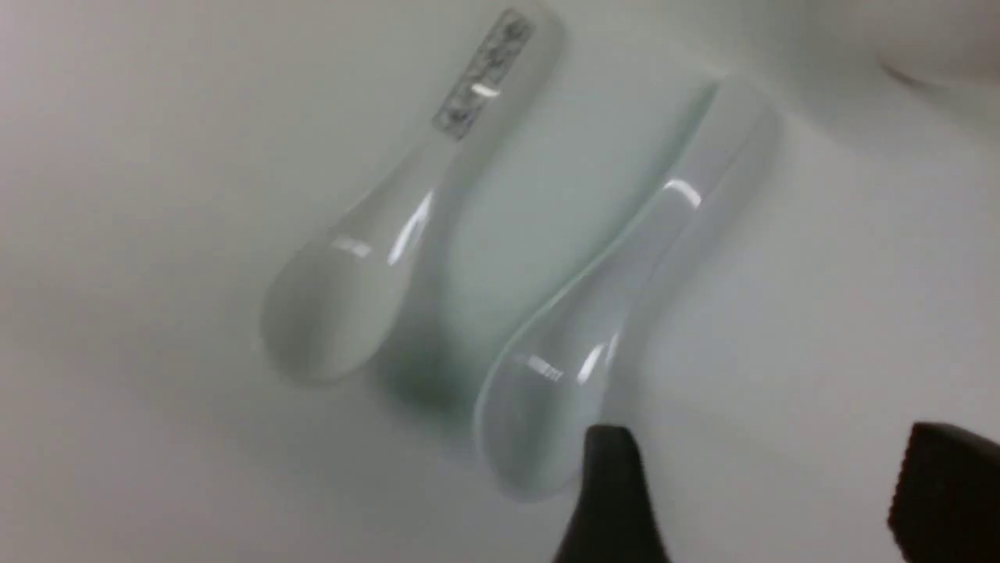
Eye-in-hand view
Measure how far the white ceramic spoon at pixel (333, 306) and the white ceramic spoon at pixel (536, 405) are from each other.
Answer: 0.075 metres
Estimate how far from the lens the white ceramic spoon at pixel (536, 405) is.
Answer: 0.241 metres
